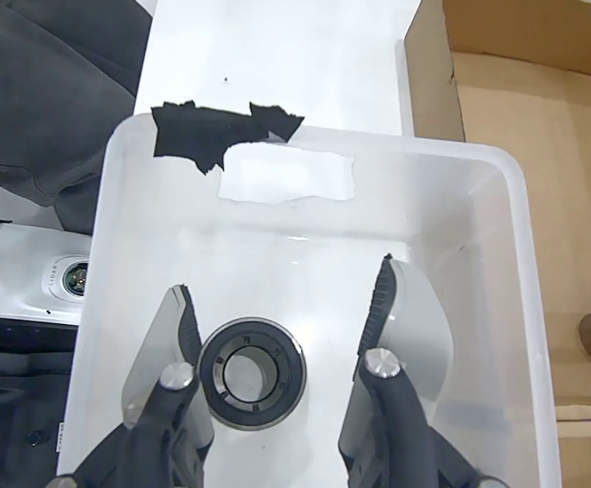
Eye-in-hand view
Which is more close to camera, the white bin at x=529, y=294 or pixel x=2, y=366?
=> When the white bin at x=529, y=294 and pixel x=2, y=366 are compared by distance to the camera, the closer is the white bin at x=529, y=294.
What is the depth separation between pixel x=333, y=221 and pixel x=580, y=173, the farther of the two (millimeters)?
=> Behind pixel x=333, y=221, at a greater camera distance, sits pixel x=580, y=173, by 61 mm.
Which one is less deep in the scene, pixel x=577, y=237 or pixel x=454, y=332?
=> For pixel x=577, y=237 versus pixel x=454, y=332, closer to the camera is pixel x=454, y=332.
Checking: how far is pixel x=563, y=364 from my camera right now (millimeters)?
=> The scene depth at pixel x=563, y=364 is 242 mm.
What's the camera's distance to pixel x=183, y=196 (millimeters)?
=> Looking through the camera, pixel x=183, y=196 is about 223 mm away.
